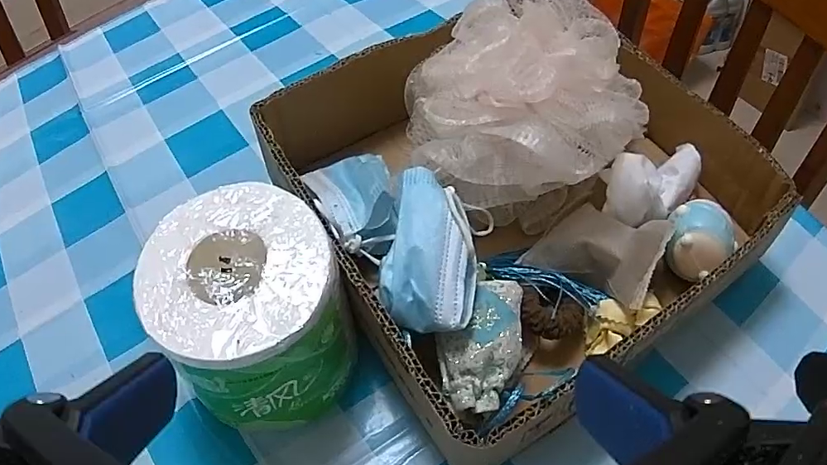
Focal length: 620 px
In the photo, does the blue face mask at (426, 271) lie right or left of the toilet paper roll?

right

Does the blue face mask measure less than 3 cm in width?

no

